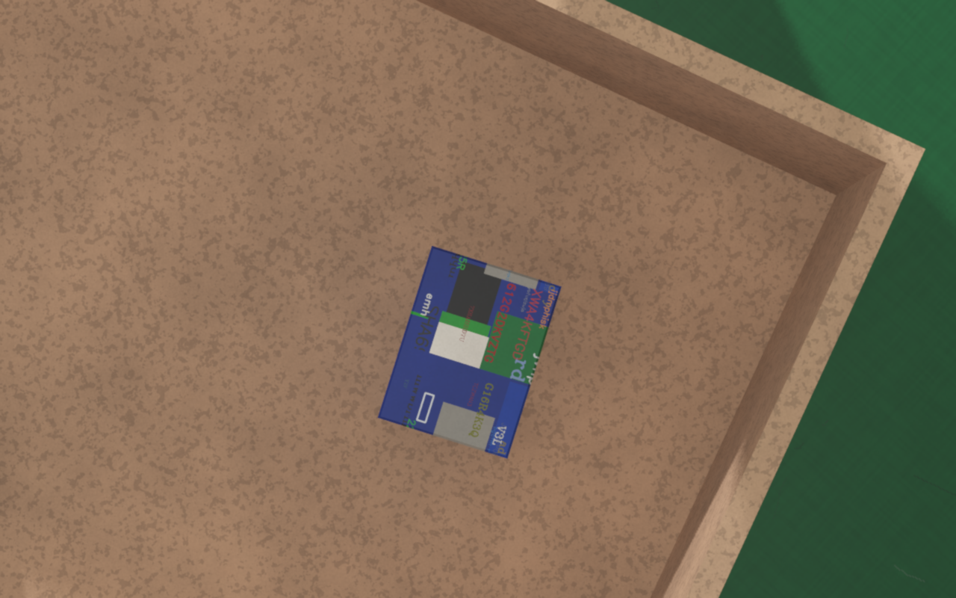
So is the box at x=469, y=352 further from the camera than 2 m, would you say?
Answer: no
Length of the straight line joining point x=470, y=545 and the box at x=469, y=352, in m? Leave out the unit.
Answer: 0.09
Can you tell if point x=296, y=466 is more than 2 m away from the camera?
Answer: no
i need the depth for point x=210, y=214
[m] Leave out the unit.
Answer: 1.36
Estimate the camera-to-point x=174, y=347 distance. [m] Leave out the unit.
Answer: 1.36
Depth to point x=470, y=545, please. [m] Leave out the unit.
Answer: 1.35
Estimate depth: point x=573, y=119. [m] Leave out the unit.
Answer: 1.36
